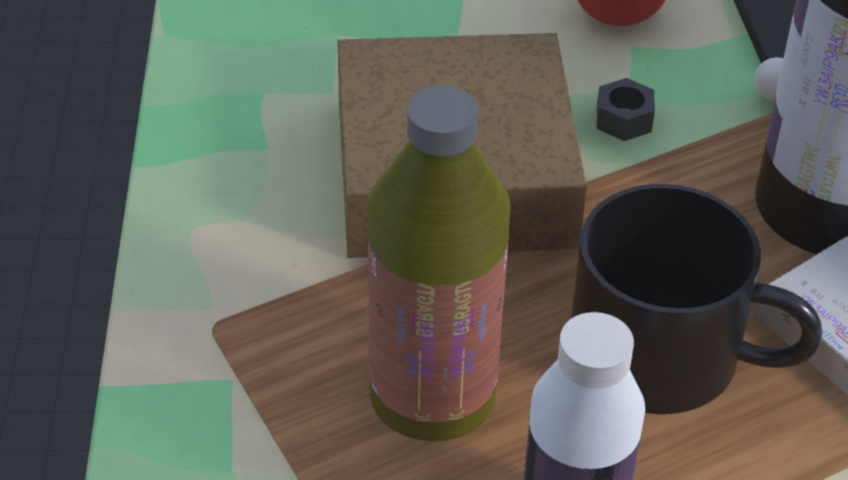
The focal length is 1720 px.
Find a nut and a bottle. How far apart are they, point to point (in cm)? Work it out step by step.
Nut: pixel (625, 99), depth ≈ 100.6 cm
Bottle: pixel (586, 406), depth ≈ 70.8 cm
Offset across the image ≈ 15.9 cm
Depth offset = 100.6 - 70.8 = 29.8 cm
Total distance = √(offset across the image² + depth offset²) = √(15.9² + 29.8²) = 33.8 cm
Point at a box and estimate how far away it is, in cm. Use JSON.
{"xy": [507, 125], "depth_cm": 92.4}
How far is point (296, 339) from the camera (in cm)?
88.0
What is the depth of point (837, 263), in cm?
89.4
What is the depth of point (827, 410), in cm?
85.3
